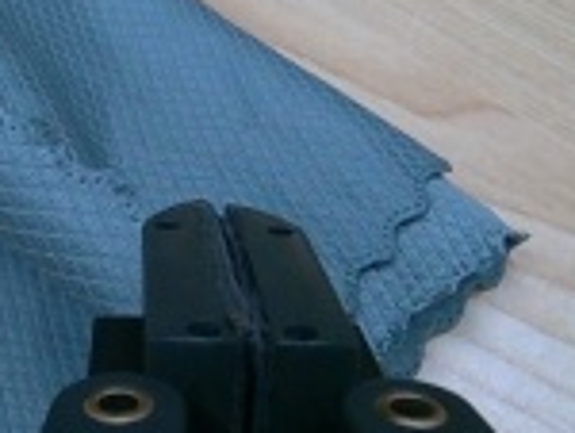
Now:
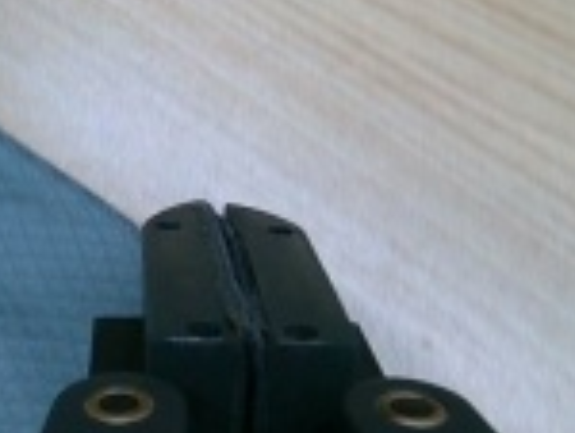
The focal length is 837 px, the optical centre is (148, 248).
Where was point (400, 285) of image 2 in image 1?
out of view
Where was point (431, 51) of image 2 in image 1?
out of view
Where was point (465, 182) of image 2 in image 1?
out of view
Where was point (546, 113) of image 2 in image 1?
out of view
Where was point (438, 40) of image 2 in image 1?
out of view
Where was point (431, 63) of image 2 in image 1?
out of view
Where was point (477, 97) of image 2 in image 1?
out of view
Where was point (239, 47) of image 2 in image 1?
out of view
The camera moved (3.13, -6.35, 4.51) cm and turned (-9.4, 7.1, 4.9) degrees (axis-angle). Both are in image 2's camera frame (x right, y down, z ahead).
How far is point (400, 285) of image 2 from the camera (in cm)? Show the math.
Same point in image 1: out of view, so can't triangulate
Estimated depth ≈ 13.3 cm
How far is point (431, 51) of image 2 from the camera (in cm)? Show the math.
Same point in image 1: out of view, so can't triangulate
Estimated depth ≈ 15.0 cm
